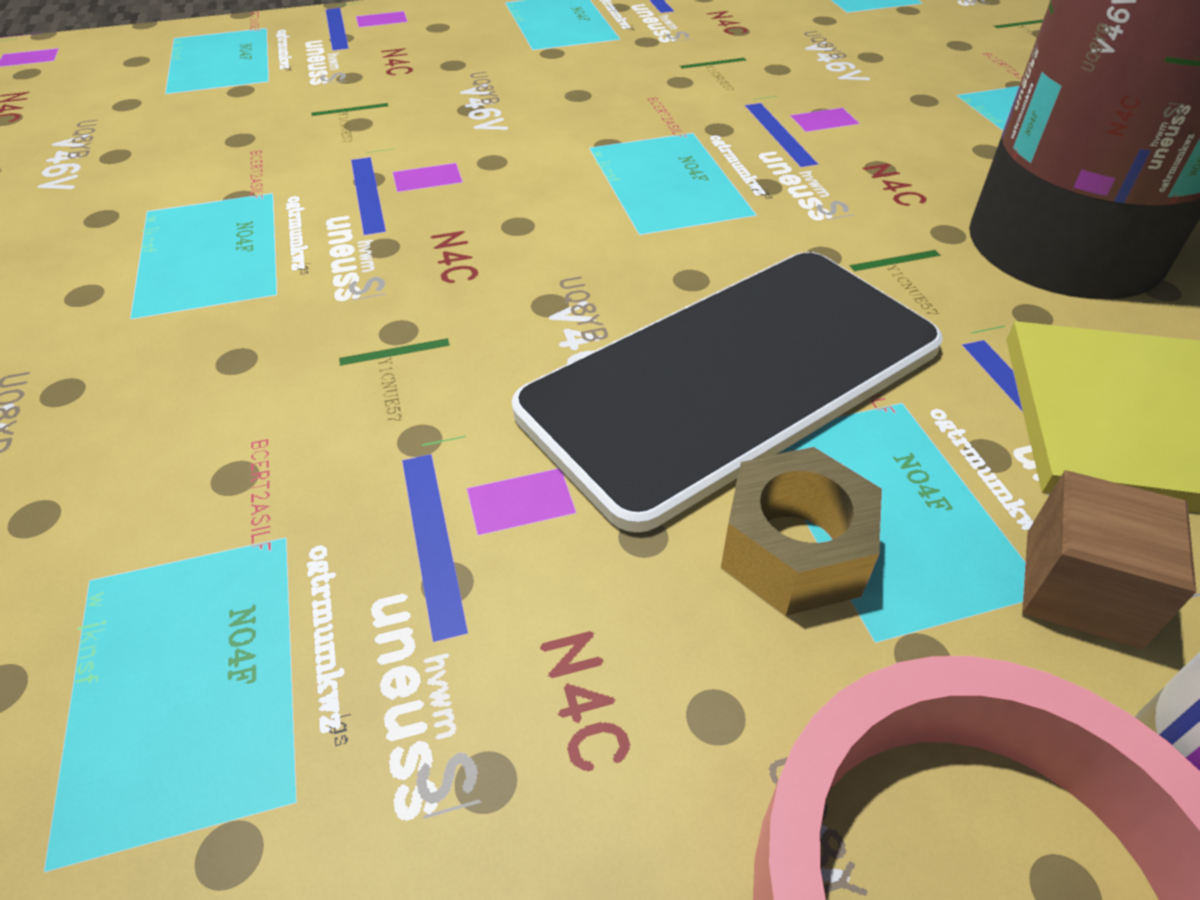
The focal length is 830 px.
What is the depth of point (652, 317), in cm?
30.9
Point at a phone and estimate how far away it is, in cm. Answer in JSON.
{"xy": [720, 386], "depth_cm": 27.1}
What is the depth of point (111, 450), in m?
0.265
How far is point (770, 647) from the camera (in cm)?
21.6
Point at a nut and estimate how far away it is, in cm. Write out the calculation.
Location: (814, 501)
Edge pixels: (788, 614), (820, 451)
Size in the image = √((820 - 788)² + (614 - 451)²) = 166 px
Real size ≈ 4.7 cm
Distance from the camera = focal length × real size / size in the image = 830 × 4.7 / 166 = 23.5 cm
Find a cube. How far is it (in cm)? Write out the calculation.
Location: (1109, 559)
Edge pixels: (1092, 634), (1131, 487)
Size in the image = √((1131 - 1092)² + (634 - 487)²) = 152 px
Real size ≈ 3.9 cm
Distance from the camera = focal length × real size / size in the image = 830 × 3.9 / 152 = 21.3 cm
